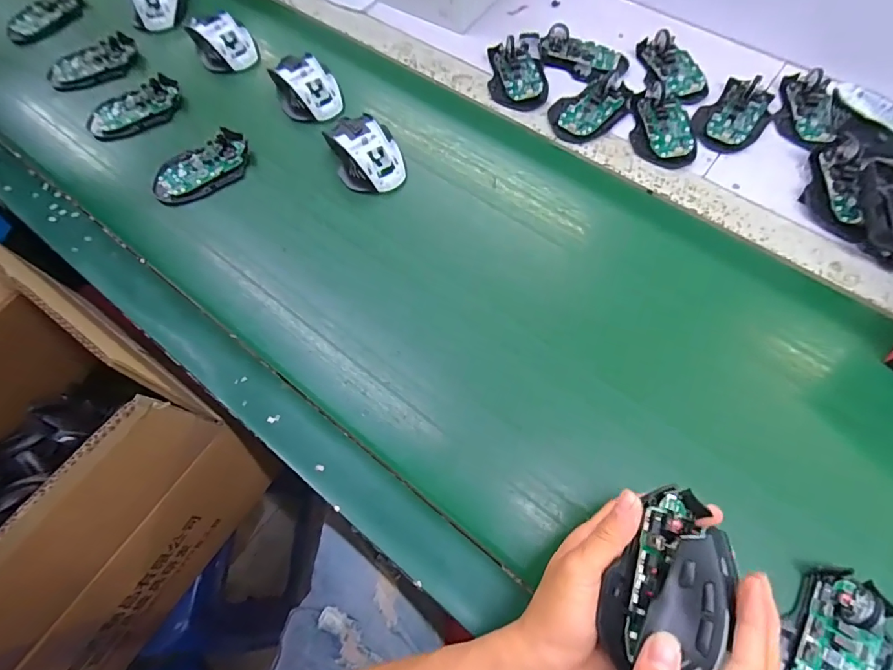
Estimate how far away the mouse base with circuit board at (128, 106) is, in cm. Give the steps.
Edge pixels: (90, 133), (179, 87)
True size ≈ 12.5 cm
Size in the image = √((179 - 90)² + (133 - 87)²) = 100 px
Focal length ≈ 450 px
Depth = focal length · true size / size in the image = 450 · 12.5 / 100 = 56.2 cm
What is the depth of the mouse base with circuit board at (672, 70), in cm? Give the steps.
Edge pixels: (645, 37), (694, 103)
True size ≈ 10.4 cm
Size in the image = √((694 - 645)² + (103 - 37)²) = 82 px
Depth = focal length · true size / size in the image = 450 · 10.4 / 82 = 57.1 cm
